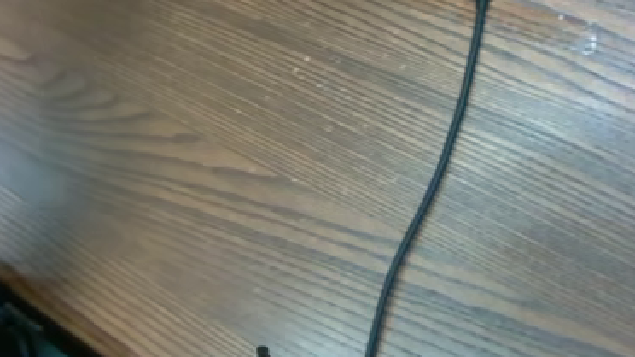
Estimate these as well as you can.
Q1. Say the depth of the spot at pixel (x=490, y=171). Measure in cm. Return JSON.
A1. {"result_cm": 32.7}

Q2. Which of the spot at pixel (x=202, y=340) and the spot at pixel (x=379, y=315) is the camera farther from? Return JSON.
A2. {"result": "spot at pixel (x=202, y=340)"}

Q3. am i right that the spot at pixel (x=316, y=105) is further from camera than the spot at pixel (x=171, y=327)
Return JSON.
A3. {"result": false}

Q4. Depth estimate for the spot at pixel (x=166, y=14), please. Measure in cm. Return JSON.
A4. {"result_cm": 41.4}

Q5. depth from camera for the spot at pixel (x=557, y=354)
Measure in cm. Return JSON.
A5. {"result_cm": 31.7}

